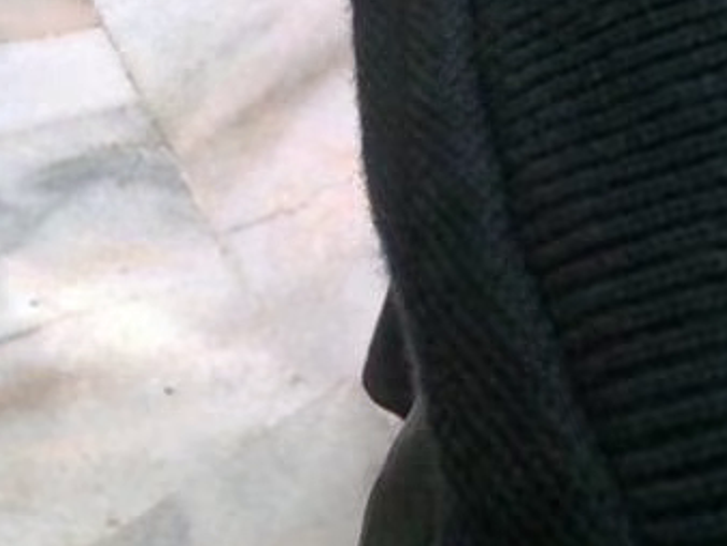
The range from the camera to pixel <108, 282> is 83.7 centimeters.
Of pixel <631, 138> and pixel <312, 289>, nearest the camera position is pixel <631, 138>.
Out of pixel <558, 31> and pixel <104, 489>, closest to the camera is pixel <558, 31>.
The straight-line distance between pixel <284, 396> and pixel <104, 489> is 15.7 centimeters.
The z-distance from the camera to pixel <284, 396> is 79.2 centimeters.
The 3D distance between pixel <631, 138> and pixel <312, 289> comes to 78.6 centimeters.
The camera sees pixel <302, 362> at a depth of 80.6 centimeters.
